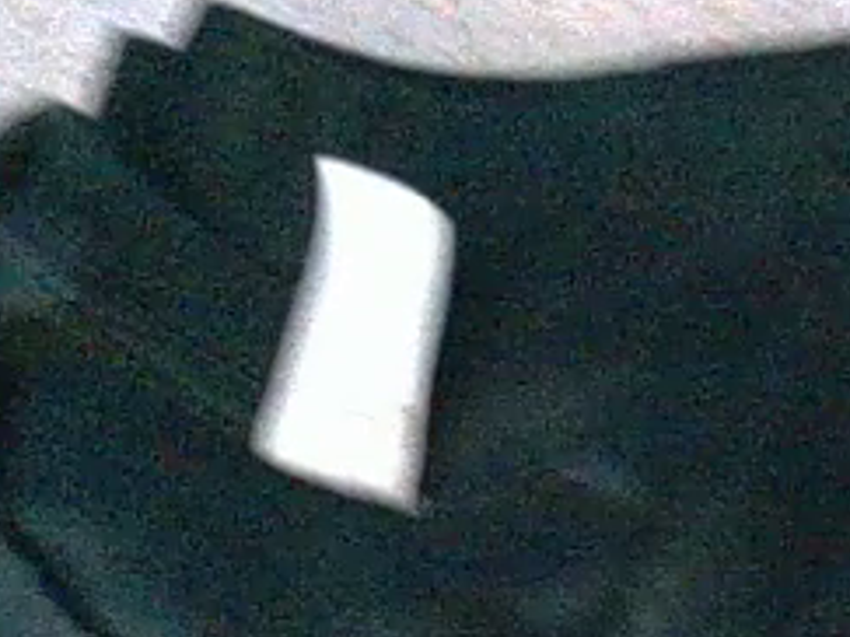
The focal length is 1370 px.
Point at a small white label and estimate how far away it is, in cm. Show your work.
Pixel: (355, 376)
Edge pixels: (330, 488), (405, 185)
Size in the image = sqrt((405 - 330)**2 + (488 - 185)**2) = 312 px
Physical size ~ 4.5 cm
Distance from the camera = focal length * physical size / size in the image = 1370 * 4.5 / 312 = 19.8 cm
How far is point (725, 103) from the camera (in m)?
0.23
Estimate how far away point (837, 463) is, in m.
0.16
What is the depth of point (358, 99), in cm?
23.0
